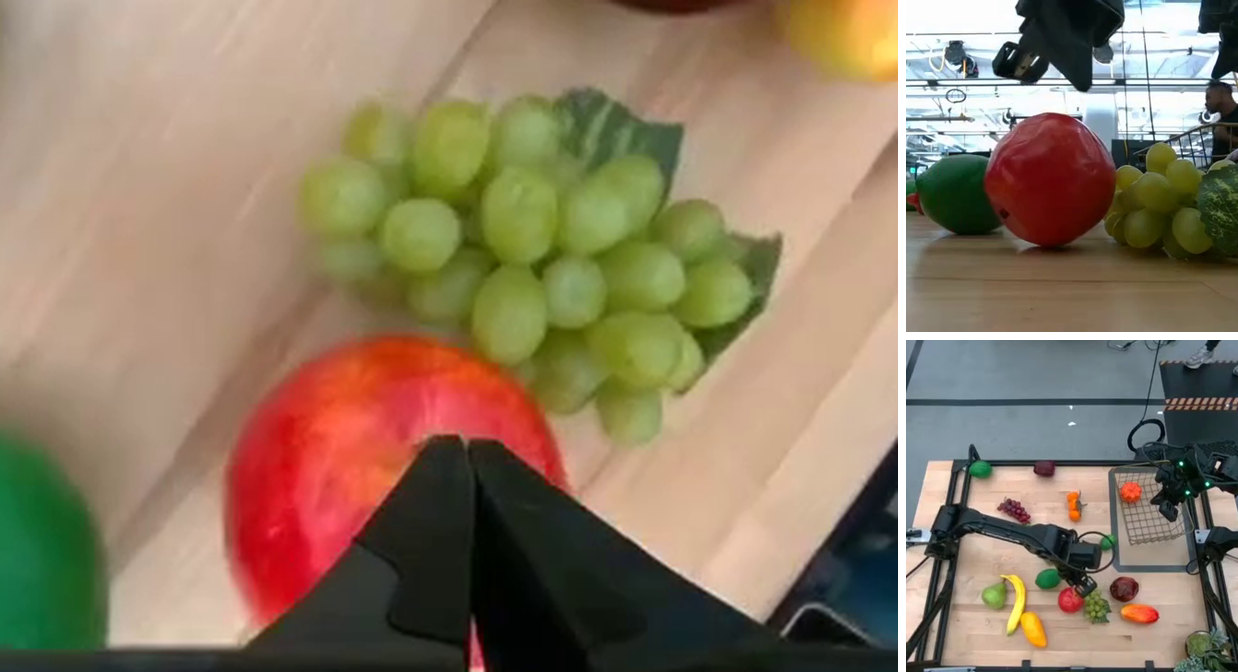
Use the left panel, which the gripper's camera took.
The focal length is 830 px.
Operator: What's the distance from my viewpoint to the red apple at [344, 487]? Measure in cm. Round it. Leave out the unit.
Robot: 16
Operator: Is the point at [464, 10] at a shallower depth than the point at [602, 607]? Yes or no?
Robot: No
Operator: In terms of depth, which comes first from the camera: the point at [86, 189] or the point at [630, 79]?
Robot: point at [86, 189]
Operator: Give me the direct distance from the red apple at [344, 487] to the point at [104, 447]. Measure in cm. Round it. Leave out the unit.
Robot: 8
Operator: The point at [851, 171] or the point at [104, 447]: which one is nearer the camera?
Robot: point at [104, 447]
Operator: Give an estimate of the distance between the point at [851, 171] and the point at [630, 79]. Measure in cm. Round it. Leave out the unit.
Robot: 9
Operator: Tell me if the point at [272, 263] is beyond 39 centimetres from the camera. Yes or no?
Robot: No
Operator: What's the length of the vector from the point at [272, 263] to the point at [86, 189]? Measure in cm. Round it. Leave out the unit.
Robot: 5
